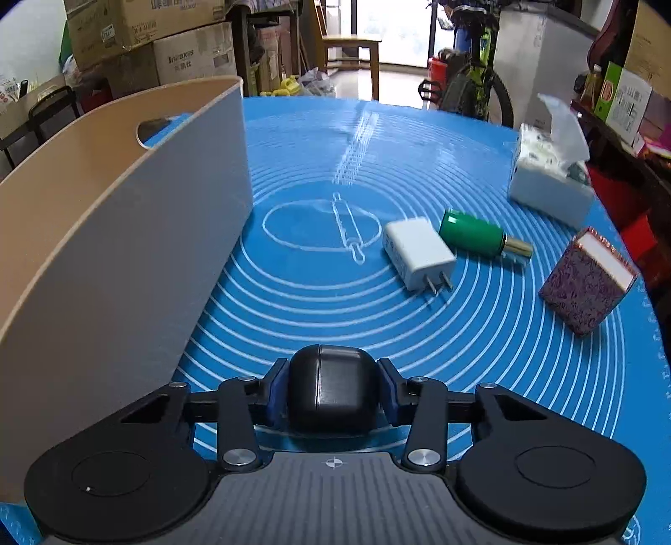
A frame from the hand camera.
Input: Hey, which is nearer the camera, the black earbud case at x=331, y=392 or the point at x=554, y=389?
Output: Out of the black earbud case at x=331, y=392 and the point at x=554, y=389, closest to the camera is the black earbud case at x=331, y=392.
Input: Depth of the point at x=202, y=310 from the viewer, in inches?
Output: The point at x=202, y=310 has a depth from the camera of 7.8 inches.
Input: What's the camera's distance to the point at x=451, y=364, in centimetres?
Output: The range from the camera to the point at x=451, y=364 is 17.4 centimetres.
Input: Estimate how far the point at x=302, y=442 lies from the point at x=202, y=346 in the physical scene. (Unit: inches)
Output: The actual distance between the point at x=202, y=346 and the point at x=302, y=442 is close to 3.4 inches.
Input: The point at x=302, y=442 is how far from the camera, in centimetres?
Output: The point at x=302, y=442 has a depth from the camera of 14.5 centimetres.
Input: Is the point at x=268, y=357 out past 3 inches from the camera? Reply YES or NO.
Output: YES
